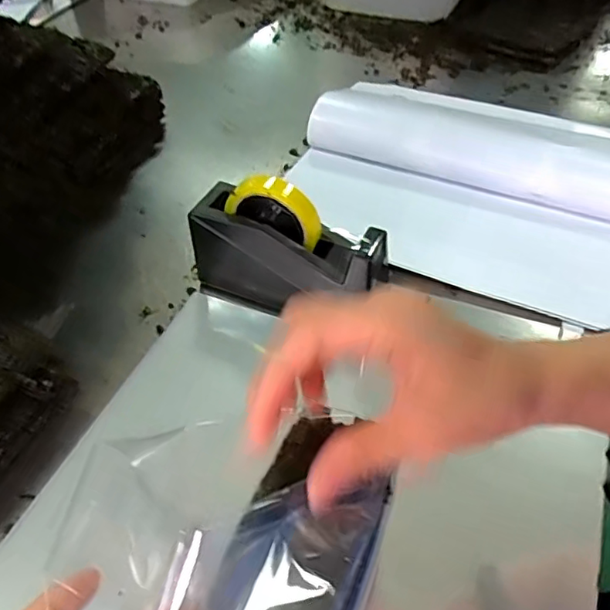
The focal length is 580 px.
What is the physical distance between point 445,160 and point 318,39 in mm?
469

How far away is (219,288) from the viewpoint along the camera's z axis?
0.638m

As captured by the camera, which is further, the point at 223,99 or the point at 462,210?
the point at 223,99

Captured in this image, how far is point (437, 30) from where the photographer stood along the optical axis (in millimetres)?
1041

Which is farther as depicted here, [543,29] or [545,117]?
[543,29]

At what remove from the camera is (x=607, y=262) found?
2.115 feet

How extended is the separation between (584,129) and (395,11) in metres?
0.578

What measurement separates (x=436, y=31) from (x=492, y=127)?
0.401m

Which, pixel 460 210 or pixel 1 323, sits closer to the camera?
pixel 1 323

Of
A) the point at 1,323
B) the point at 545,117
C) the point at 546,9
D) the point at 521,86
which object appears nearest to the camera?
the point at 1,323

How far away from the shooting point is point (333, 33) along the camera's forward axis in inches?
41.88

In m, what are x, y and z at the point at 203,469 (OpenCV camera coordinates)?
(-0.044, 0.071, 0.251)

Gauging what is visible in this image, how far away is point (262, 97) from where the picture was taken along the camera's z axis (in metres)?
0.915

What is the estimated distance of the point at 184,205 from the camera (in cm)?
74.0

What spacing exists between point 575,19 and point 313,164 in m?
0.612

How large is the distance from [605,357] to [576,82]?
811mm

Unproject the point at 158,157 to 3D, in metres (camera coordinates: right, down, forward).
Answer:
(-0.212, -0.213, 0.837)

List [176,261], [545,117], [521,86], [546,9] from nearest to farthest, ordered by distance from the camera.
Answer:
[176,261], [545,117], [521,86], [546,9]

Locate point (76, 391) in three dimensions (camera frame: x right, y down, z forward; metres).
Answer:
(-0.213, 0.081, 0.536)

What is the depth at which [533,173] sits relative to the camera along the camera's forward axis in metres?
0.698

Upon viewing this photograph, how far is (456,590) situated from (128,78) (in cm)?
75.3

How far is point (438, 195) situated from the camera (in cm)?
72.4

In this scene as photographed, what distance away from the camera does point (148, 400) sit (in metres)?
0.524
